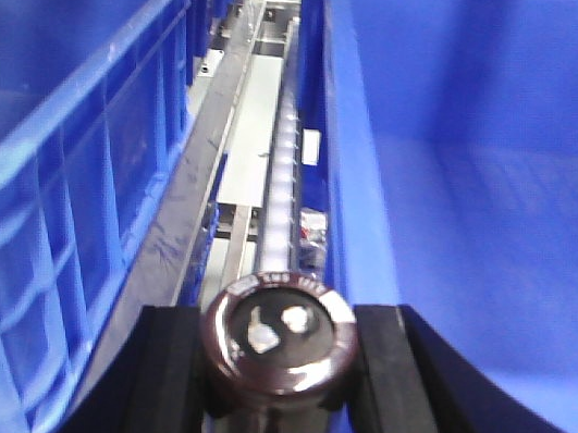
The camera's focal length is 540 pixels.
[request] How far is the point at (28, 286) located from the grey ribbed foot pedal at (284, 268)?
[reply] I can't spot any grey ribbed foot pedal.
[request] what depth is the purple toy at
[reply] I can't see the purple toy here.
